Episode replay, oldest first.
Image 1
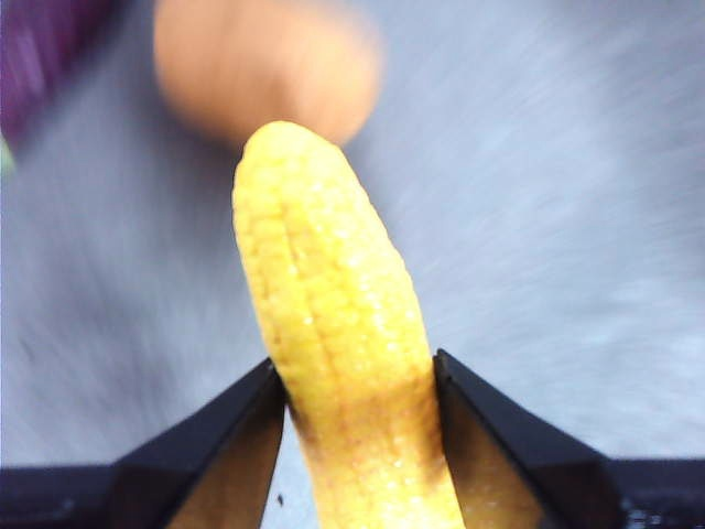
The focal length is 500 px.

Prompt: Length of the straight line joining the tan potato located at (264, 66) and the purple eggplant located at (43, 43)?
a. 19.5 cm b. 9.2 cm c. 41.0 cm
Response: b. 9.2 cm

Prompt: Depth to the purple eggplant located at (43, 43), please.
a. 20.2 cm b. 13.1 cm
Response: a. 20.2 cm

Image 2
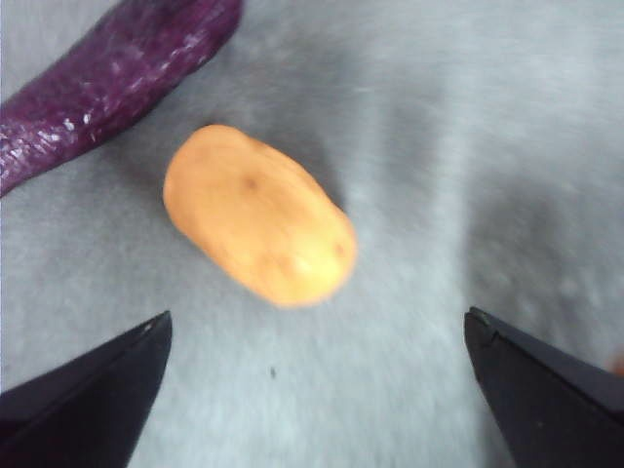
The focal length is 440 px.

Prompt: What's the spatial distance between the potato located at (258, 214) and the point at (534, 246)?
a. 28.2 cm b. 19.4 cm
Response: b. 19.4 cm

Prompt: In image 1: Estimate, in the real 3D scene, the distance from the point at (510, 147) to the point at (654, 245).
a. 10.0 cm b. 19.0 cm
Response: a. 10.0 cm

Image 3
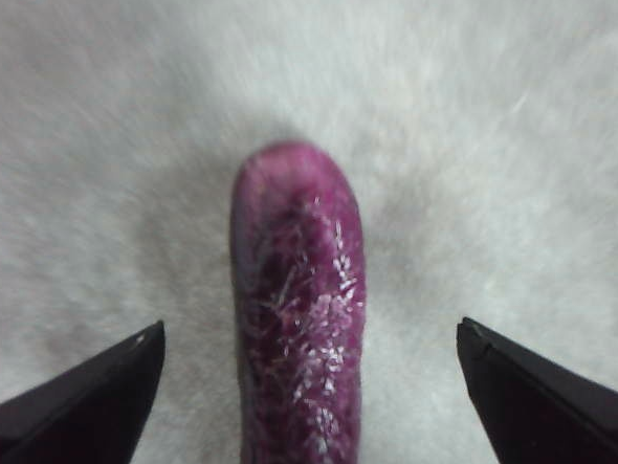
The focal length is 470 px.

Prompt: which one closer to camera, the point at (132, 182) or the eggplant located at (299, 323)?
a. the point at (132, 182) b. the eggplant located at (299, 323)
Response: b. the eggplant located at (299, 323)

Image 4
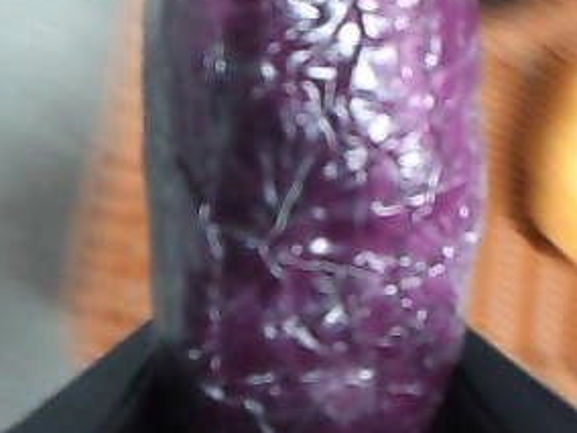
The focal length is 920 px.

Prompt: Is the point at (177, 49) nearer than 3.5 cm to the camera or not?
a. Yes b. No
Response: b. No

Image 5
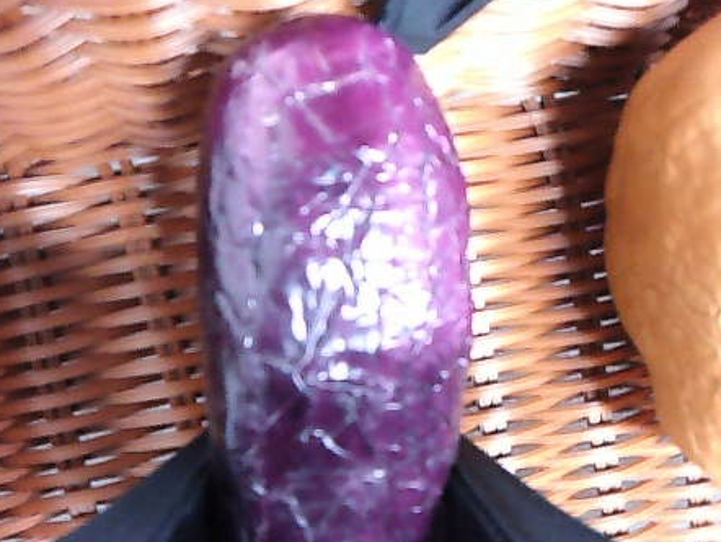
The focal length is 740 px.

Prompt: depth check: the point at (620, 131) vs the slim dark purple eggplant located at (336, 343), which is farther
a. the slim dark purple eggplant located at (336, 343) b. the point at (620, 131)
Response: b. the point at (620, 131)

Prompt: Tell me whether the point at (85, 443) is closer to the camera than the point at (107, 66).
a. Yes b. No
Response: b. No

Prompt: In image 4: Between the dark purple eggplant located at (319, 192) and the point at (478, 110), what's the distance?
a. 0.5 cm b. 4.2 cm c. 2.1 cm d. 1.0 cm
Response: c. 2.1 cm

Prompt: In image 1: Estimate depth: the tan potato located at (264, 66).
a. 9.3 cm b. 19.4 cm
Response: b. 19.4 cm

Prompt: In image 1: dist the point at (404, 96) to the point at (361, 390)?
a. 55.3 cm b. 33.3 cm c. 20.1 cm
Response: c. 20.1 cm

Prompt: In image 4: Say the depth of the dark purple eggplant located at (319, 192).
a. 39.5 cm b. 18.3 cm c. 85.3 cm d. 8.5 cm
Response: d. 8.5 cm

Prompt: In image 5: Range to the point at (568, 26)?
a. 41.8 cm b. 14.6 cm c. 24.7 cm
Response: b. 14.6 cm

